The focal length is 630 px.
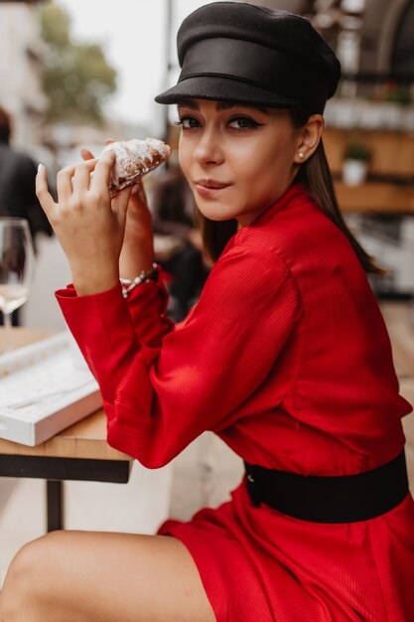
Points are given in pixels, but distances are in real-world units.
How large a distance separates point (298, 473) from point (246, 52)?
2.34 feet

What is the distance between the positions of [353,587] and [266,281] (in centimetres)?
51

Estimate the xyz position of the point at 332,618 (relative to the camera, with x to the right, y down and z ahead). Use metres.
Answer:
(0.20, 0.48, 1.00)

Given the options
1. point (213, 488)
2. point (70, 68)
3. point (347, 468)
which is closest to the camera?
point (347, 468)

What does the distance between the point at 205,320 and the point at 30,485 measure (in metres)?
2.09

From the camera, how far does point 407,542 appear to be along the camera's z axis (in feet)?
3.67

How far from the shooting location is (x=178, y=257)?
234 inches

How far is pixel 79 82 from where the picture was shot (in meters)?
35.6

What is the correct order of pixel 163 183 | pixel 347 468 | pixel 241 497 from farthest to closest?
pixel 163 183
pixel 241 497
pixel 347 468

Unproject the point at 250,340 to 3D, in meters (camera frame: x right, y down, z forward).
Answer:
(0.07, 0.05, 1.00)

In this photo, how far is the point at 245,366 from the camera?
1.01 m

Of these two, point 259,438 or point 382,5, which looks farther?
point 382,5

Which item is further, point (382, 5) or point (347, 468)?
point (382, 5)

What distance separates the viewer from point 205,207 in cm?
116

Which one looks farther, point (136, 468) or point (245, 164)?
point (136, 468)

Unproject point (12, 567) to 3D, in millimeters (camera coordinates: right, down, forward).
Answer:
(-329, 434, 1074)

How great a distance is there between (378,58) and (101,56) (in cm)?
2915

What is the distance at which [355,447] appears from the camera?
1.07 meters

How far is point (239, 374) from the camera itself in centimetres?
101

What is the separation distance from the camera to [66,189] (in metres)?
1.04

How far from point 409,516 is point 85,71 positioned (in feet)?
123

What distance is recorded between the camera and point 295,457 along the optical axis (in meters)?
1.08

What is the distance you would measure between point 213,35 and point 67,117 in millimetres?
37895
